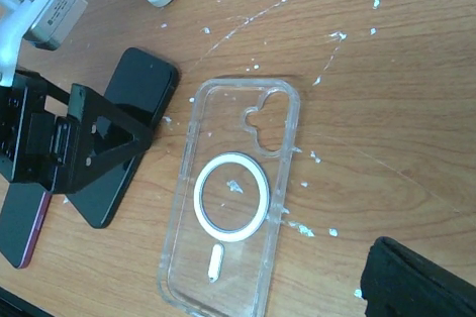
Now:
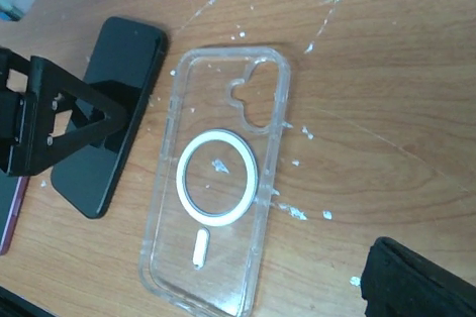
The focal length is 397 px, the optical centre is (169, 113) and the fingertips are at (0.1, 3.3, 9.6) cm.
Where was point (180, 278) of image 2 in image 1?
[196, 290]
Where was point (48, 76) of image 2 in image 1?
[89, 102]
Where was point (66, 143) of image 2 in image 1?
[101, 163]
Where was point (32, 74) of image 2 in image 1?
[73, 100]
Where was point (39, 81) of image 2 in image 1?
[82, 107]
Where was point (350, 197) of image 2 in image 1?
[353, 216]
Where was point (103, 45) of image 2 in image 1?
[122, 73]
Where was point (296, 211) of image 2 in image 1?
[305, 229]
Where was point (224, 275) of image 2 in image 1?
[238, 287]
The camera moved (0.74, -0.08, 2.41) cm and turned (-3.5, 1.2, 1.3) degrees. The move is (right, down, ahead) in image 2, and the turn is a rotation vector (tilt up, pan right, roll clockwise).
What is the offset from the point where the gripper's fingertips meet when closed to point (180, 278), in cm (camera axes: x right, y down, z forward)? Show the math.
Match in image 1: (196, 290)
Lens distortion: small
Corrected for the turn = (196, 290) rotated by (3.5, -1.2, -1.3) degrees = (191, 261)
Parallax in y = 261 - 278 = -17 px
Pixels from centre = 261 - 113 = 148 px
Depth = (focal length × move down - pixels from centre × move ahead) / parallax = (397 × (-0.08) - 148 × 2.41) / (-17) = (-31.76 - 356.68) / (-17) = -388.44 / (-17) = 22.8 cm
Right of the camera = (x - centre x) × depth / focal length = (180 - 169) × 22.8 / 397 = 0.6 cm
Down from the camera = (y - centre y) × depth / focal length = (278 - 113) × 22.8 / 397 = 9.5 cm
From the fingertips = (right, down, depth) - fingertips = (0.6, 9.5, 22.8) - (0.1, 3.3, 9.6) = (0.5, 6.2, 13.2) cm
Is that point where the fingertips would close? no
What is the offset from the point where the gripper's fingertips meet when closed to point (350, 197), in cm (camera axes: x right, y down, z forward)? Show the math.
Match in image 1: (353, 216)
Lens distortion: small
Corrected for the turn = (353, 216) rotated by (3.5, -1.2, -1.3) degrees = (343, 186)
Parallax in y = 186 - 197 = -11 px
Pixels from centre = 186 - 113 = 73 px
Depth = (focal length × move down - pixels from centre × move ahead) / parallax = (397 × (-0.08) - 73 × 2.41) / (-11) = (-31.76 - 175.93) / (-11) = -207.69 / (-11) = 18.9 cm
Right of the camera = (x - centre x) × depth / focal length = (350 - 169) × 18.9 / 397 = 8.6 cm
Down from the camera = (y - centre y) × depth / focal length = (197 - 113) × 18.9 / 397 = 4.0 cm
From the fingertips = (right, down, depth) - fingertips = (8.6, 4.0, 18.9) - (0.1, 3.3, 9.6) = (8.5, 0.7, 9.3) cm
Is that point where the fingertips would close? no
